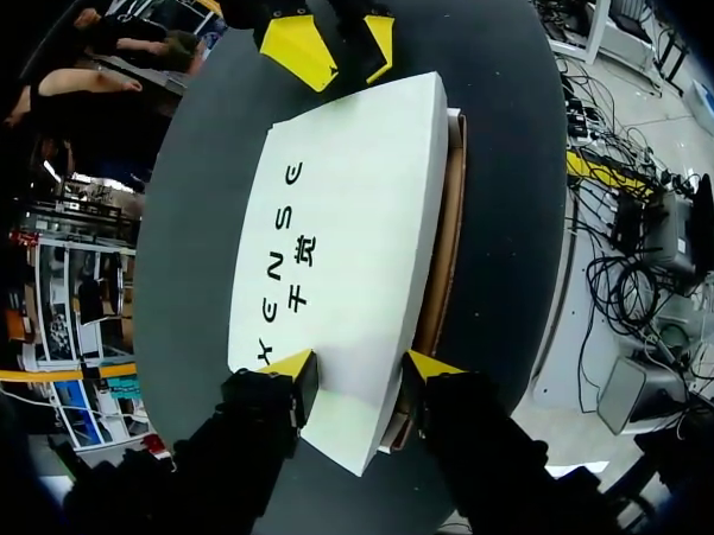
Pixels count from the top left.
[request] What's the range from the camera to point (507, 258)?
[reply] About 0.132 meters
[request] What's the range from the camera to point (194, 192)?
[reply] About 0.281 meters
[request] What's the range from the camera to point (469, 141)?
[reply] About 0.142 meters
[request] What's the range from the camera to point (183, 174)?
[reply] About 0.306 meters
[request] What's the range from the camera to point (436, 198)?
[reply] About 0.096 meters
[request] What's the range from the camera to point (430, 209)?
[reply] About 0.093 meters
